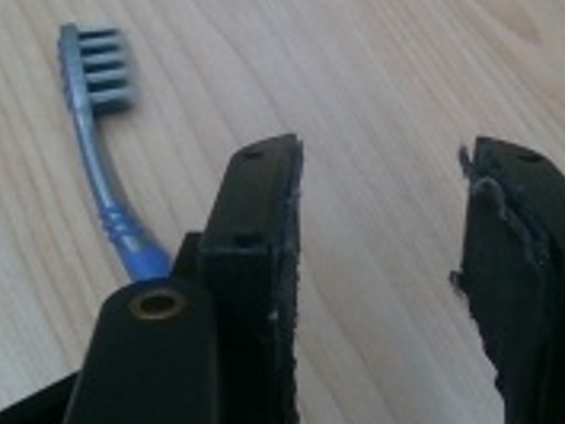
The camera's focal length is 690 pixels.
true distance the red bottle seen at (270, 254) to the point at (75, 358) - red bottle not visible
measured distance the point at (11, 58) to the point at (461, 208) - 13.8 cm
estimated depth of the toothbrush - 18.6 cm
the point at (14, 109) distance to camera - 19.3 cm
